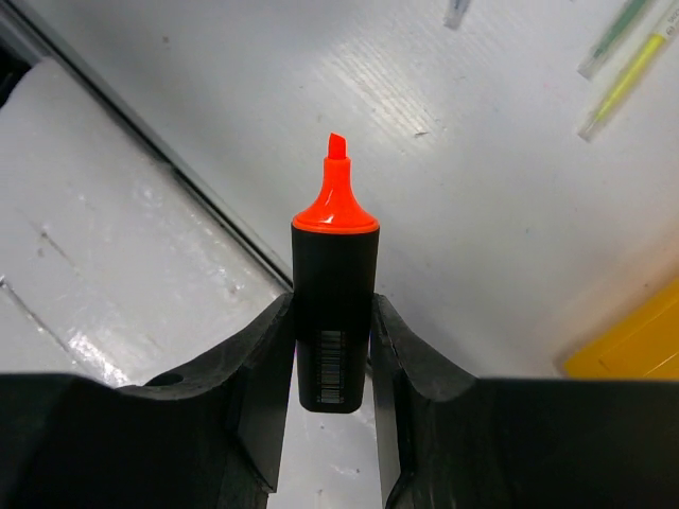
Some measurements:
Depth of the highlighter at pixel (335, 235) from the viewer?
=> 12.3 centimetres
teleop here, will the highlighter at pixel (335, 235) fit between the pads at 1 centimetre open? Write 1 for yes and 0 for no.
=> 0
